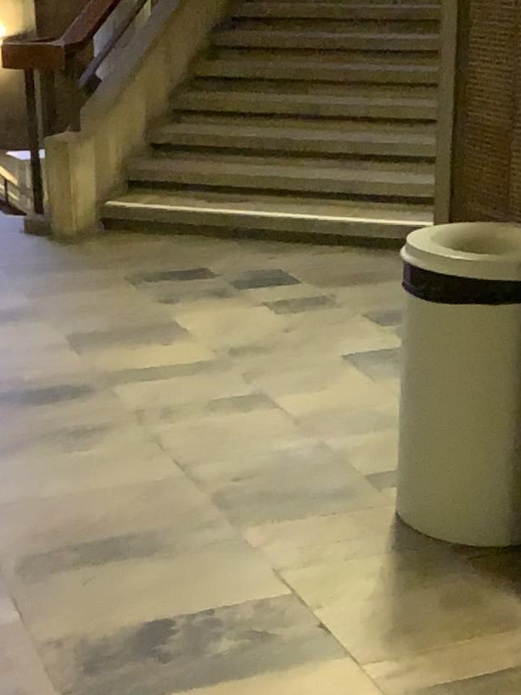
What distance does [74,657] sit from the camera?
2832 mm

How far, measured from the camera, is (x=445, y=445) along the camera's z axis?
3272 mm

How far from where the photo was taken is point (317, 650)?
2.86m

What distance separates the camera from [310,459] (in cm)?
391

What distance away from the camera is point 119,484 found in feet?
12.2

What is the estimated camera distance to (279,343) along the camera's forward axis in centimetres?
493

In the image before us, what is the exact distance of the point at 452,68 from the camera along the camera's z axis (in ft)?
12.4

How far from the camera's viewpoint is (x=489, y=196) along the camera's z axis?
378cm

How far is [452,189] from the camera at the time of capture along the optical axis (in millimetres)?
3862
